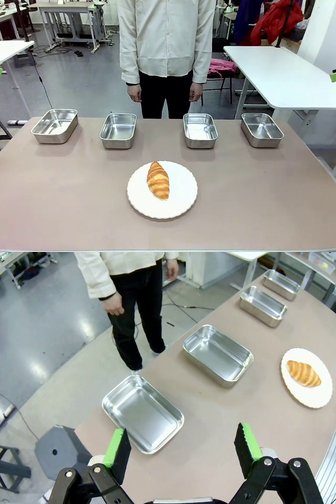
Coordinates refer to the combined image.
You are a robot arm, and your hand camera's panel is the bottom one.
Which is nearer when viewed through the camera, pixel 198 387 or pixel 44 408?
pixel 198 387

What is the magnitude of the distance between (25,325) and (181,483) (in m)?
2.653

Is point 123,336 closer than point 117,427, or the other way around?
point 117,427

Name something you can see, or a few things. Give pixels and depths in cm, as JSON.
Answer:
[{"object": "grey stool", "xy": [58, 451], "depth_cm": 85.1}]

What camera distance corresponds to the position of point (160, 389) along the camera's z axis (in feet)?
1.693

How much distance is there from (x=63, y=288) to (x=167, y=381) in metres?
2.674

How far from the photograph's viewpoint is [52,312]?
201.9 cm

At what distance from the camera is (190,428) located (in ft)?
1.524

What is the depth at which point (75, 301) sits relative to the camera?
207.0cm

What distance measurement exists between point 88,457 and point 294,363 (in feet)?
3.456

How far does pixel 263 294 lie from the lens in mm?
657

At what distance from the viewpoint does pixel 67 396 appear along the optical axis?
1.485m

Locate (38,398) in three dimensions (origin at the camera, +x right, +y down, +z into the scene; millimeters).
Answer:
(-1203, 161, 1483)

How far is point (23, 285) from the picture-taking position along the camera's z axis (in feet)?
8.411

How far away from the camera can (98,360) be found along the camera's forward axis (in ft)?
5.396

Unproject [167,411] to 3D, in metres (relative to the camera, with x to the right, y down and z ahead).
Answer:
(-0.002, 0.077, 0.477)

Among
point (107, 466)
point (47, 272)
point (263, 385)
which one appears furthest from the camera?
point (47, 272)

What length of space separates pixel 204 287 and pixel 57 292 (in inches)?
80.50
